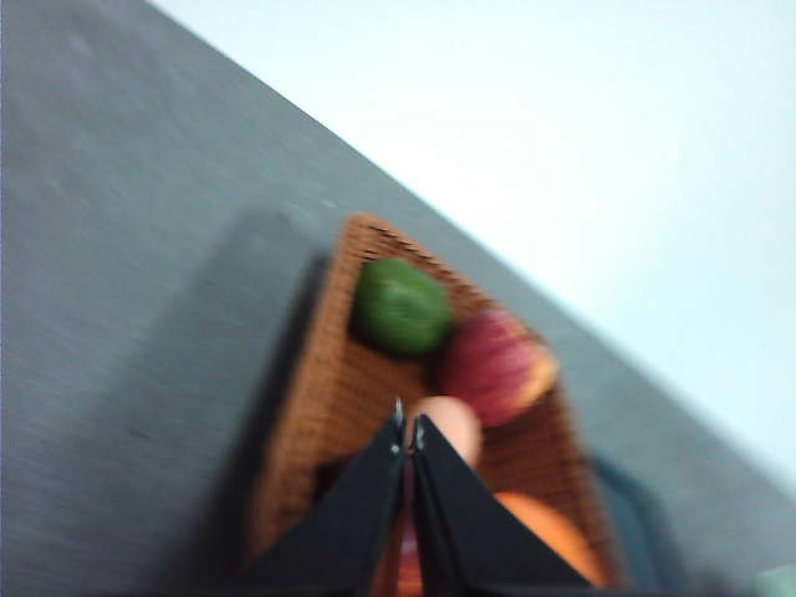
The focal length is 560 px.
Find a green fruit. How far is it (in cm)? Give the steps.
Location: (402, 310)
Edges: (402, 259), (402, 355)
Size in the image = 355 - 259 = 96 px
Actual size ≈ 6.3 cm
Distance from the camera = focal length × actual size / size in the image = 560 × 6.3 / 96 = 36.8 cm
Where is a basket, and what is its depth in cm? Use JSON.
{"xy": [346, 384], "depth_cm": 32.7}
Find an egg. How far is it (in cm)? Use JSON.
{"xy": [454, 417], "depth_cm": 30.1}
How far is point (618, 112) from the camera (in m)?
0.683
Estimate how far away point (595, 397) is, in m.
0.584
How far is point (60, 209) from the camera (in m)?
0.303
